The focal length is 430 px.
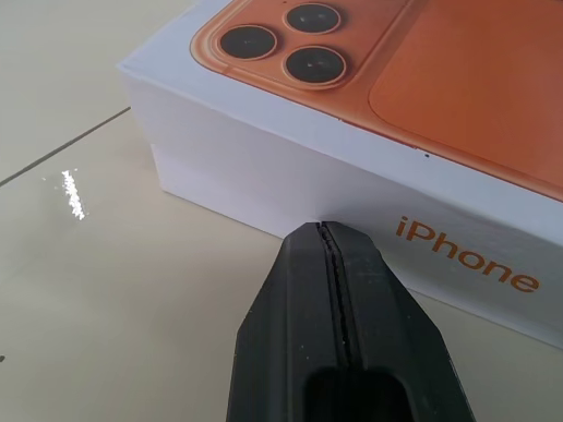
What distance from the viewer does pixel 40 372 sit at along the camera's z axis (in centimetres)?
9.6

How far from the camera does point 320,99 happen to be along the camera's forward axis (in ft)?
0.302

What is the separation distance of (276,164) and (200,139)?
22mm

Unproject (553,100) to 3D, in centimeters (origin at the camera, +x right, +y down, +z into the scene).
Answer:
(6.3, -2.5, 9.8)

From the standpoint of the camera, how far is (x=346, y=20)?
11.1cm

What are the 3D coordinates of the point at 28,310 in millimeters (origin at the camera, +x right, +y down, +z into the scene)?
(-63, 25, 108)

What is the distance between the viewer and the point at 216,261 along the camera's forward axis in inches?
4.52

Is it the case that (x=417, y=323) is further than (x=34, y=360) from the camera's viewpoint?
No

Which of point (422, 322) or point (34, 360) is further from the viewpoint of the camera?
point (34, 360)

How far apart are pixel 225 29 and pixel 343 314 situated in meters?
0.078

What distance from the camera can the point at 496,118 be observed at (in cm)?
9.3

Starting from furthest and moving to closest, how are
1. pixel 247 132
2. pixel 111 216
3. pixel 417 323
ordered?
pixel 111 216 > pixel 247 132 > pixel 417 323

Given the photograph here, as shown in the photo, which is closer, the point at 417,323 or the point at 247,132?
the point at 417,323

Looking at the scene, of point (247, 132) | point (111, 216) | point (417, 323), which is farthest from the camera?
point (111, 216)

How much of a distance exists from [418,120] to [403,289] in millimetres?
39

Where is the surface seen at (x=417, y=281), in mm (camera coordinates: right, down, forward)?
(32, 17, 101)

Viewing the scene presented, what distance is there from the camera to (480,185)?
8.2 cm

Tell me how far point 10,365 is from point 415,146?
0.101 m

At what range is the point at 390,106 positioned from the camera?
92mm

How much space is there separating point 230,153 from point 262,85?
0.017 meters

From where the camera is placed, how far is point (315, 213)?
0.325 feet

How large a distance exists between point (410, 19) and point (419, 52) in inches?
0.60

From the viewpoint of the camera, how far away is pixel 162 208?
131 mm
